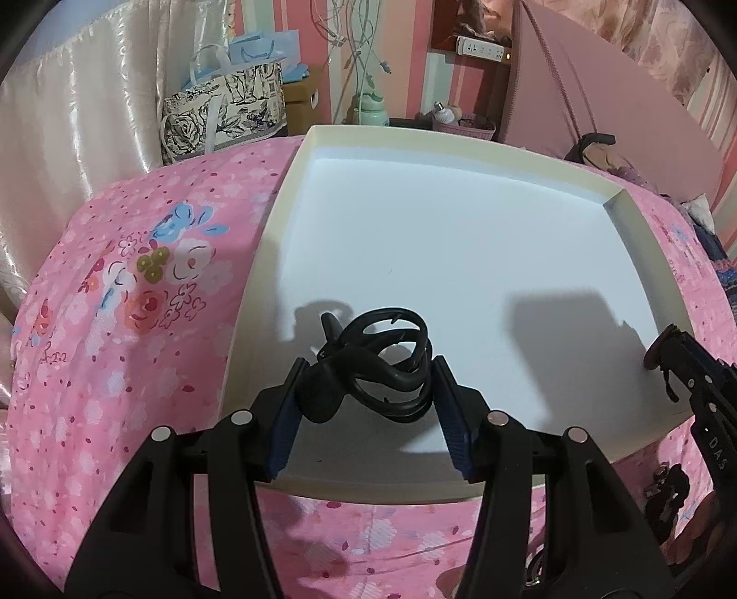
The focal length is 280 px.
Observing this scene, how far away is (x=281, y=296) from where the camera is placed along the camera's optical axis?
155 mm

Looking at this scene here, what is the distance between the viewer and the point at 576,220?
0.662 ft

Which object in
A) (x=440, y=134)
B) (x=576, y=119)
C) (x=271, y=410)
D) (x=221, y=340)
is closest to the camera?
(x=271, y=410)

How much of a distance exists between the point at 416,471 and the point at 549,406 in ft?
0.264

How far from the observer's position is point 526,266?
172 millimetres

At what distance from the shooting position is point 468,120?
76.5cm

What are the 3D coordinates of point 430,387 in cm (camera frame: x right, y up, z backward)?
(2.3, -3.4, -9.9)

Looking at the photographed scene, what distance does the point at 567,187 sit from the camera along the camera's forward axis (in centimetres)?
21.6

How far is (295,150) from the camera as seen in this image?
229 millimetres

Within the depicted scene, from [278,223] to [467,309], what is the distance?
0.117 meters

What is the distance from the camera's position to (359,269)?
0.166m

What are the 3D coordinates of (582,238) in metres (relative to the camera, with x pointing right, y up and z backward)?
(0.185, 0.048, -0.191)

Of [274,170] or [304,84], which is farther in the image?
[304,84]

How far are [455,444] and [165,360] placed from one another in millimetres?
151

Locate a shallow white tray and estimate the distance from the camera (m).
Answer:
(461,152), 0.208 m

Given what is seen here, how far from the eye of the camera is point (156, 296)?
0.148m

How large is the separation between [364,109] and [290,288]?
2.459 ft

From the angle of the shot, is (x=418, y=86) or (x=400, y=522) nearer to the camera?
(x=400, y=522)
